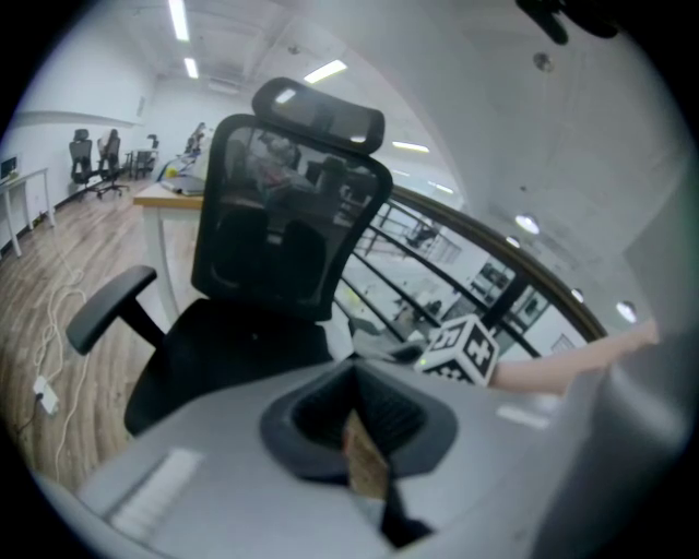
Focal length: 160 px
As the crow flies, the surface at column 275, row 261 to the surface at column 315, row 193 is 21.4 centimeters.
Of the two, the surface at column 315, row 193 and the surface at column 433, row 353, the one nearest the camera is the surface at column 433, row 353.
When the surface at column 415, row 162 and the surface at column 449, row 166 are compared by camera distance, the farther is the surface at column 415, row 162.
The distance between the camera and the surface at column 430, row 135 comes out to 179.9 centimeters.
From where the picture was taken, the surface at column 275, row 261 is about 43.4 centimeters away.
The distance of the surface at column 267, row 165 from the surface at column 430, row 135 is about 272.2 centimeters.
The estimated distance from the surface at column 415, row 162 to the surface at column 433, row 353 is 507.1 centimeters.
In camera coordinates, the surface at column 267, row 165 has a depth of 34.5 centimeters.
